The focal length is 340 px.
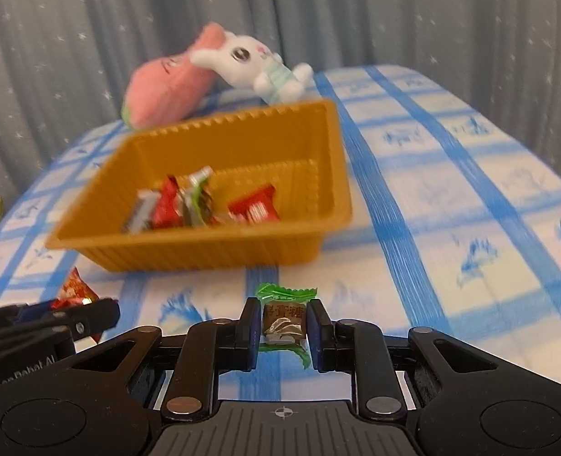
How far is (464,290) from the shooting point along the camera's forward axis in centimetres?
22.2

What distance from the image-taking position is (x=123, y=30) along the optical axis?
648 mm

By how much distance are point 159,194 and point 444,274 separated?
277 millimetres

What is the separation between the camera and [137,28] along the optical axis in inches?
26.04

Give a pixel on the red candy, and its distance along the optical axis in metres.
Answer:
[74,290], 0.173 metres

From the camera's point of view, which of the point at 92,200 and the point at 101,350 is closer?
the point at 101,350

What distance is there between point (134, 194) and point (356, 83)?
0.463 meters

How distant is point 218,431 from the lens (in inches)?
1.97

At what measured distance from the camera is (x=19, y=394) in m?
0.048

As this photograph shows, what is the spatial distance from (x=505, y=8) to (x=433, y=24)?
0.920ft

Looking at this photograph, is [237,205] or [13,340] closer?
[13,340]

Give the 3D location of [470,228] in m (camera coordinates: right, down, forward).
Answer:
(0.168, 0.000, 0.268)

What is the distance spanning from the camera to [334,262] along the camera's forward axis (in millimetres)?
272

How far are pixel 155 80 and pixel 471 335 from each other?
56.8 centimetres

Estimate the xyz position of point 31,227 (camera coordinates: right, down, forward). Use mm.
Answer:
(-379, 0, 418)

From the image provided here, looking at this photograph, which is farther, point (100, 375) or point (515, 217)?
point (515, 217)

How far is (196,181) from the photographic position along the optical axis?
34.7cm

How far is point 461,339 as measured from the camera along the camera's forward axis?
0.193 meters

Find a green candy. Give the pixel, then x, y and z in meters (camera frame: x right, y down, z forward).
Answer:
[284,316], at (0.001, 0.034, 0.130)
